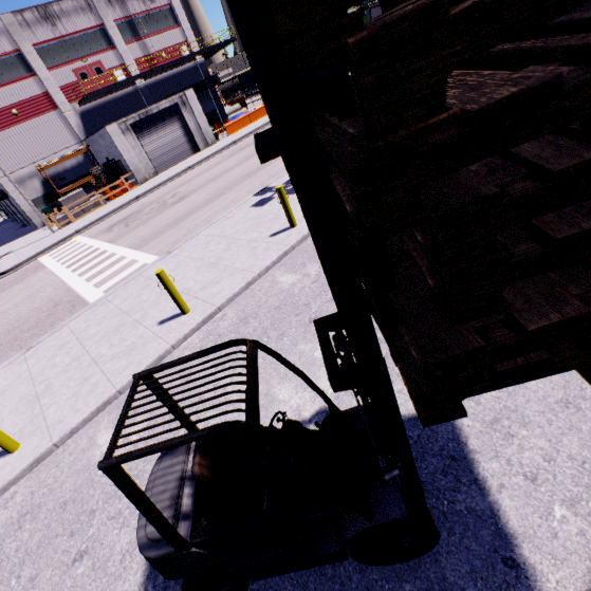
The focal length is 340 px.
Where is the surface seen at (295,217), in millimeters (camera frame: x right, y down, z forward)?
(-37, -2329, 10181)

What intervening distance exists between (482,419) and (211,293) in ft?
20.1

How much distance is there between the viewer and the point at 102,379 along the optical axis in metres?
6.80

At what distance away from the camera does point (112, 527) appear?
13.8ft

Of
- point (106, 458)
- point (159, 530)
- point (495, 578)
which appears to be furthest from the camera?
point (495, 578)

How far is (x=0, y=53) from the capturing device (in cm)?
2726

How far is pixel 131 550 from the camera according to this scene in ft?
12.7

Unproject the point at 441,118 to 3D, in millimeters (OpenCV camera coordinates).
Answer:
(289, -353, 703)

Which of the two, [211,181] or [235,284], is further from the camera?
[211,181]

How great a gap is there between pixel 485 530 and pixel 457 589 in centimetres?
55

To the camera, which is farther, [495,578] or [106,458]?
[495,578]

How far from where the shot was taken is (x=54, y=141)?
3071 cm

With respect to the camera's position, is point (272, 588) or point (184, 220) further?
point (184, 220)

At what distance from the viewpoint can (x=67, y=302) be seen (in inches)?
481

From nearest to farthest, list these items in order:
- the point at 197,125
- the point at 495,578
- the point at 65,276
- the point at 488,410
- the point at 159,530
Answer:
the point at 159,530 → the point at 495,578 → the point at 488,410 → the point at 65,276 → the point at 197,125

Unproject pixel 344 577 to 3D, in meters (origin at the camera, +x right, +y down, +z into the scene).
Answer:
(0.44, 2.59, 3.06)

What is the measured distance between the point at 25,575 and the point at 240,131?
117 feet

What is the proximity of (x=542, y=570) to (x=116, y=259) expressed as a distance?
51.5 ft

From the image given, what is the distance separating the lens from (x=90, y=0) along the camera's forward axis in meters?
30.8

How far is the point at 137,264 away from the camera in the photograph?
1279cm

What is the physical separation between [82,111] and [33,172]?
7578mm

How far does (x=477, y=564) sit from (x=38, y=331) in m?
13.0

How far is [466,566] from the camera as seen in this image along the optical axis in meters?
2.88
